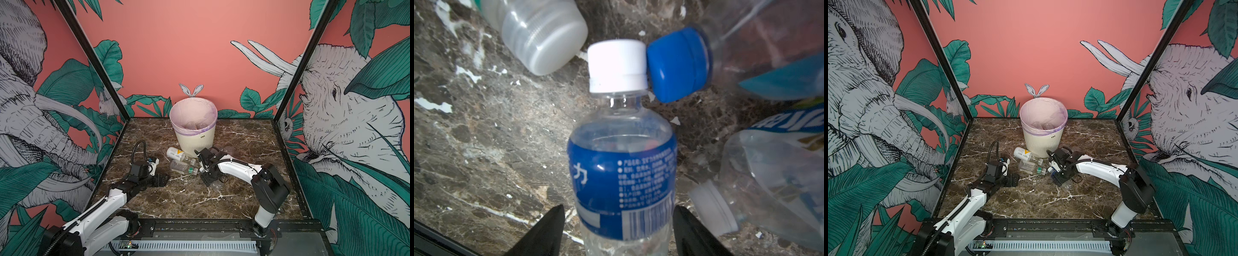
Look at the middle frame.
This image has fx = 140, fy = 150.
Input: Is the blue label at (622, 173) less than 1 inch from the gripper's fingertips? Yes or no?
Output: No
